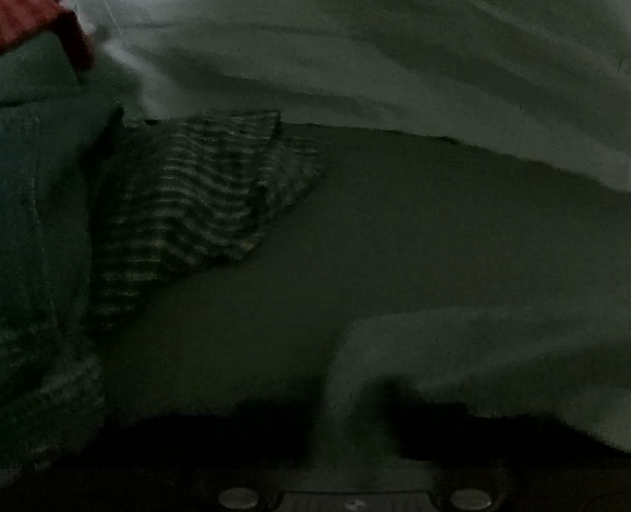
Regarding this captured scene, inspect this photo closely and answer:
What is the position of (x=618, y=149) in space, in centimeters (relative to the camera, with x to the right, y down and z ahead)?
(31.1, -12.2, 31.2)

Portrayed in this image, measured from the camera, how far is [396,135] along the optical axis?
1.235 feet

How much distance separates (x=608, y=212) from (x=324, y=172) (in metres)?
0.275

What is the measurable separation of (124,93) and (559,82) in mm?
439

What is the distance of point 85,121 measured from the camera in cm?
16.5

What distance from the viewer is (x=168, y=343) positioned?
190 mm

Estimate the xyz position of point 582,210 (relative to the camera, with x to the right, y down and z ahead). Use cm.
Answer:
(24.2, -4.7, 30.0)

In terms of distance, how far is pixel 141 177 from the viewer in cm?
23.0

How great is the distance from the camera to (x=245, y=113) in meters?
0.308

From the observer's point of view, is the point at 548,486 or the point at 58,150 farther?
the point at 58,150

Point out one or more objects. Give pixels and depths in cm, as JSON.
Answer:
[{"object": "dark plaid cloth", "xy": [197, 193], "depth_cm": 23.1}]

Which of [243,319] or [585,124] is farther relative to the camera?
[585,124]

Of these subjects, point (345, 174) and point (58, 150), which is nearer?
point (58, 150)

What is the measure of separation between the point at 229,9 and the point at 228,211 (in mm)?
234

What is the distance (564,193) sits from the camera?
32.1 cm

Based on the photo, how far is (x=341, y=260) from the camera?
0.238 metres

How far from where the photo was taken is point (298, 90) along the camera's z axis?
0.374 metres

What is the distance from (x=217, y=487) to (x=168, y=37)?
0.412 m
